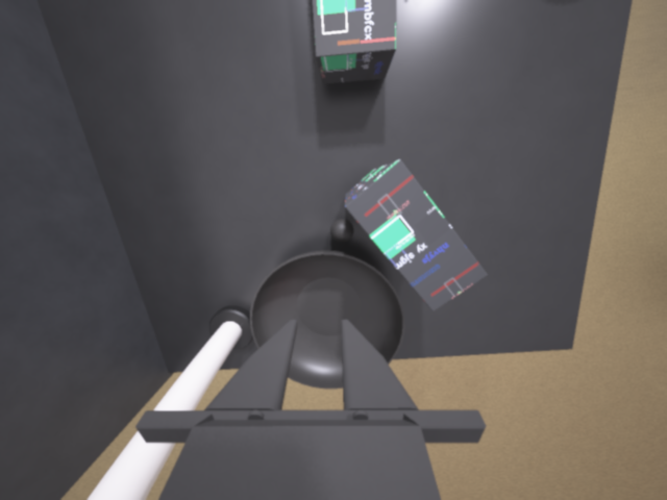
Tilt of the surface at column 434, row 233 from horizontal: 0 degrees
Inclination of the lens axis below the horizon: 74 degrees
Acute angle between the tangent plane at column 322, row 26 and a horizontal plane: 0 degrees
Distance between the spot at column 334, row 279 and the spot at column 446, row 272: 25 centimeters
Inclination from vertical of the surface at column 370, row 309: 66 degrees
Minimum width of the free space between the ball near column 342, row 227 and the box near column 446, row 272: 2 centimeters
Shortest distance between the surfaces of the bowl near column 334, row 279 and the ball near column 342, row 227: 2 centimeters
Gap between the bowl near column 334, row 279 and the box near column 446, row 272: 3 centimeters
